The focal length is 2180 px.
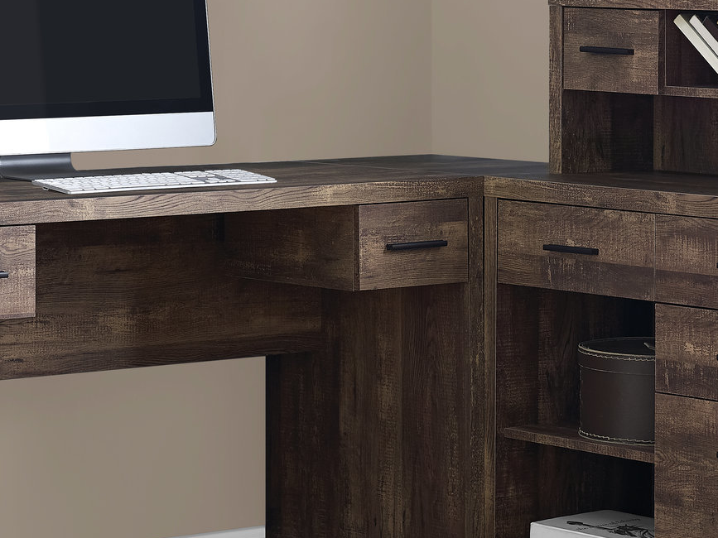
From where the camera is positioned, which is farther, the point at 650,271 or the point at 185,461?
the point at 185,461

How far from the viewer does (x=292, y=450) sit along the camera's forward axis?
15.2ft

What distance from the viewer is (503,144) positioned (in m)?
4.81

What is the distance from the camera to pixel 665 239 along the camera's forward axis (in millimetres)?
3804

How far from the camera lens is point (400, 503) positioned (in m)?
4.37

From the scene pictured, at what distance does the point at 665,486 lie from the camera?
384 centimetres

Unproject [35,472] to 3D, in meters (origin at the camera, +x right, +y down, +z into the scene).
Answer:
(-0.65, 0.41, 4.42)

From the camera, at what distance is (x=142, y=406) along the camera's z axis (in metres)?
4.56

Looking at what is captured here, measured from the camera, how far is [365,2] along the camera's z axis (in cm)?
486

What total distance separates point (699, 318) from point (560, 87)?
2.17 feet

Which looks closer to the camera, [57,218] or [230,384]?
[57,218]

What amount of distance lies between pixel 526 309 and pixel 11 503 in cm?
110

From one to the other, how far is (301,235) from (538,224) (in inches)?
17.6

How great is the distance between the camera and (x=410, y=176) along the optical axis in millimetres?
4119

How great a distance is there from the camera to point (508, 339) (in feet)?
13.8

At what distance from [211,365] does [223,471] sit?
232 millimetres

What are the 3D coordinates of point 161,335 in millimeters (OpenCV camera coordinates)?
(-386, 131, 4291)

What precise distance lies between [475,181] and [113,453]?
0.99m

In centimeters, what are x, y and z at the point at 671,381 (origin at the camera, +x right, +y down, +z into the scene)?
(55, 20, 381)

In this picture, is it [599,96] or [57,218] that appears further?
[599,96]

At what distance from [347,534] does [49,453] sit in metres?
0.63
